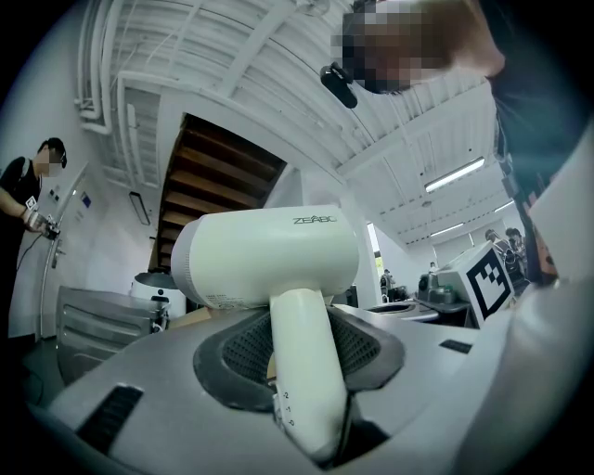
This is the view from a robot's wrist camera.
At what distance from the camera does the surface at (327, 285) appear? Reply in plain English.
The depth of the surface at (327, 285) is 9 centimeters.
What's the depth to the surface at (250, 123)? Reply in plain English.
The surface at (250, 123) lies at roughly 105 centimeters from the camera.
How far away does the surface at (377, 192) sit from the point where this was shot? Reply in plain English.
As far as I can tell, the surface at (377, 192) is 237 centimeters from the camera.
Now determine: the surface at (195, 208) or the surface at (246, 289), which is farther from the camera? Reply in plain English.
Checking the surface at (195, 208) against the surface at (246, 289), the farther from the camera turns out to be the surface at (195, 208).
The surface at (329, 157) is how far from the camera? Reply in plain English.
The camera sees the surface at (329, 157) at a depth of 173 centimeters.
